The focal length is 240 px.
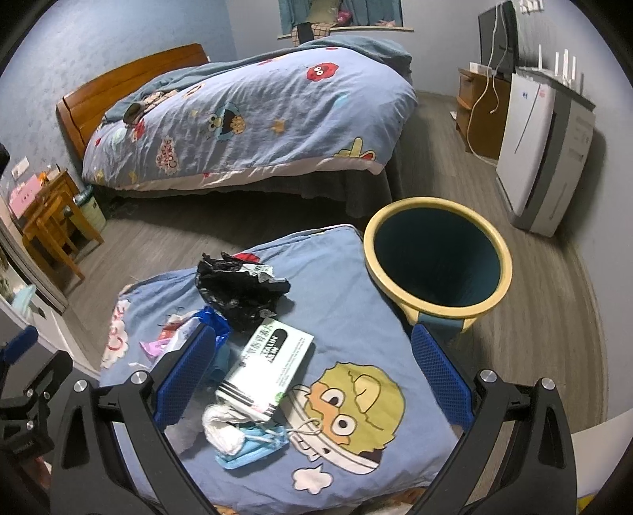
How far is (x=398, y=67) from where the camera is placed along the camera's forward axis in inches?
20.14

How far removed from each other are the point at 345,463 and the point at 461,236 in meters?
0.444

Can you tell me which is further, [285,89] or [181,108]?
[181,108]

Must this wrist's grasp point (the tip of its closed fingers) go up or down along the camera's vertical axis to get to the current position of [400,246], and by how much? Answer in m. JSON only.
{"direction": "up", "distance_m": 0.064}

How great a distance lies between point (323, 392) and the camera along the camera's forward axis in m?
0.267

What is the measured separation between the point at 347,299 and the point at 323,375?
0.115m

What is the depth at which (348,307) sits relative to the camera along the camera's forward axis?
0.339 metres

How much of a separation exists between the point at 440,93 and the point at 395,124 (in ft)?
9.018

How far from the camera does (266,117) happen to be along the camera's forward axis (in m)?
0.538

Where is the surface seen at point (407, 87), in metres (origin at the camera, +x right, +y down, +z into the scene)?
(0.196, -0.356, 0.384)

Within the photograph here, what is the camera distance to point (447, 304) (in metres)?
0.515

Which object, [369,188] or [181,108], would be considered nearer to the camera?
[369,188]

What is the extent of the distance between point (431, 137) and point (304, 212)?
42.15 inches

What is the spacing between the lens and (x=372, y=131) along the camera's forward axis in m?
0.381

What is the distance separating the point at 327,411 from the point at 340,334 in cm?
10.4

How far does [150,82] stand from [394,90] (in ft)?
5.792

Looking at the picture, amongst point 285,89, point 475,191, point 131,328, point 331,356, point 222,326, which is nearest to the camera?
point 222,326

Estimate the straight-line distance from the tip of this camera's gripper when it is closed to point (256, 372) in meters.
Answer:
0.173

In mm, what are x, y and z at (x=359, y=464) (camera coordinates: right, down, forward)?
(51, 227, 197)

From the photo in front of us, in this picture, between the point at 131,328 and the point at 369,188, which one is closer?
the point at 131,328

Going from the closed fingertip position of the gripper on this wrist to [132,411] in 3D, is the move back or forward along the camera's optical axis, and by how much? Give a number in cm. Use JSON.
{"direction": "back", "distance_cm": 8.2}

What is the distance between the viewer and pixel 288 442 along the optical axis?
0.226 metres

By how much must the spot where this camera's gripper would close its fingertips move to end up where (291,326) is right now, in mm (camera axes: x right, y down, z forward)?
(-32, 57, 204)

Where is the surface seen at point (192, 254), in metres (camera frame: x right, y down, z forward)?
(-0.446, -0.020, 0.820)

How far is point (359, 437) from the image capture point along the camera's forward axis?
22.0 centimetres

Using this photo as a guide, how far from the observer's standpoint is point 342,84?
1.349ft

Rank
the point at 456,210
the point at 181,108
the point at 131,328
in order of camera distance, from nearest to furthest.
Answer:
1. the point at 131,328
2. the point at 456,210
3. the point at 181,108
